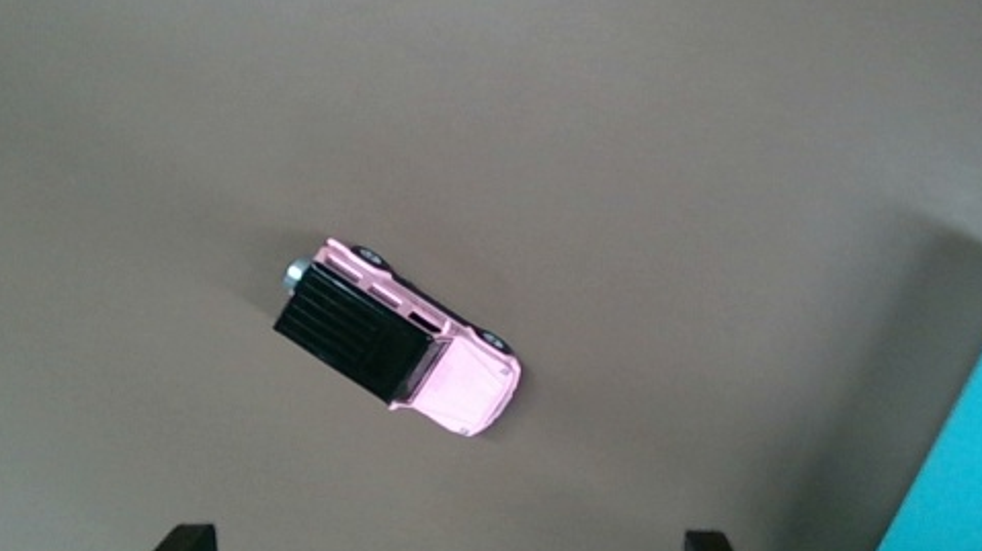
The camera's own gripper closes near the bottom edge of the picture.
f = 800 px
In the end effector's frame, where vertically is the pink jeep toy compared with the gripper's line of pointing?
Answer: 0.5 cm up.
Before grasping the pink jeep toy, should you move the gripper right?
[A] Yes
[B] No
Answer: B
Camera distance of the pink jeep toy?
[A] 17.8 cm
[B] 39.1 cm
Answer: B
